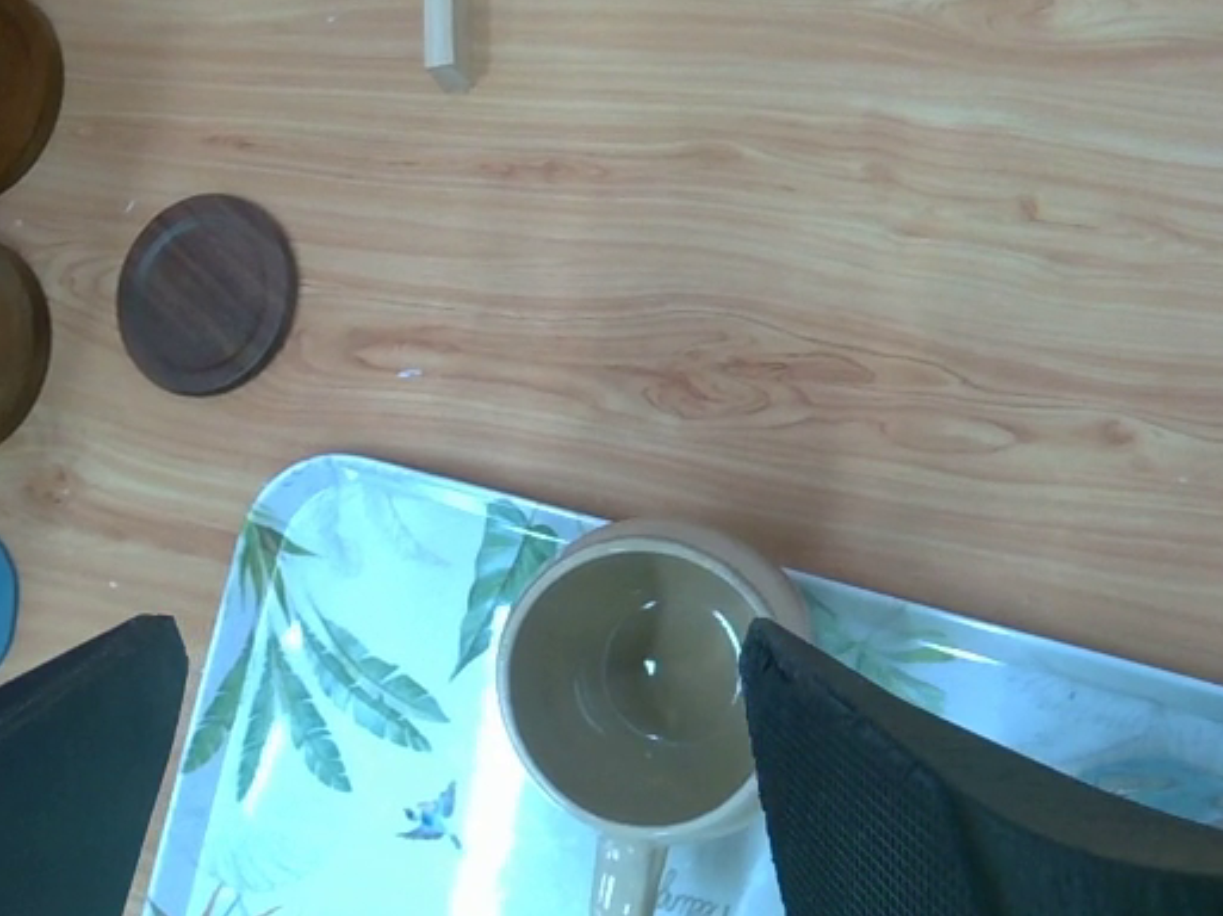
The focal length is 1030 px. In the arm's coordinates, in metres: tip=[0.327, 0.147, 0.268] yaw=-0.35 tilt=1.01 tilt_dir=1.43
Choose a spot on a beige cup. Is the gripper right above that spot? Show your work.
Beige cup: at (623, 635)
Going straight down, the gripper lands at: (662, 624)
Gap right in the image ≈ -0.013 m
Gap up in the image ≈ -0.004 m
Image right, in the arm's axes = (cos(yaw), sin(yaw)) = (cos(-0.35), sin(-0.35)) = (0.939, -0.343)
Image up, in the arm's axes = (-sin(yaw), cos(yaw)) = (0.343, 0.939)
Move = gap right × image right + gap up × image up = -0.013 × (0.939, -0.343) + (-0.004) × (0.343, 0.939) = (-0.014, 0.001) m
Target = tip + move = (0.327, 0.147) + (-0.014, 0.001) = (0.313, 0.148) m
Distance to move = √((-0.014)² + 0.001²) = 0.014 m
Lined up (within 0.02 m)? 0.014 < 0.02, so yes
